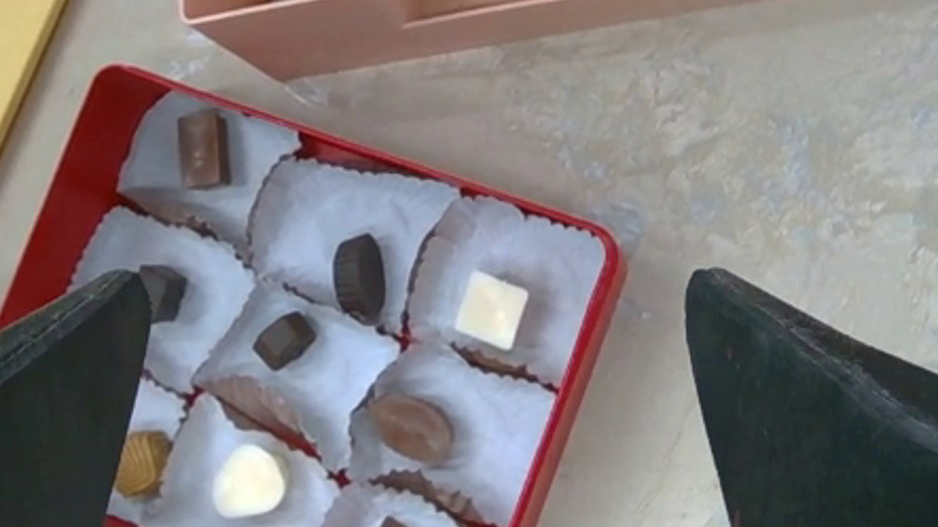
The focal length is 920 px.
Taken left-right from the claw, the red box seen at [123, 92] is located 14 centimetres to the left.
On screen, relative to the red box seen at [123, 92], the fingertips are lower.
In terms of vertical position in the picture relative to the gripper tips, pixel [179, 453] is further down.
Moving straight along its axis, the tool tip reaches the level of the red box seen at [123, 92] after 23 centimetres.
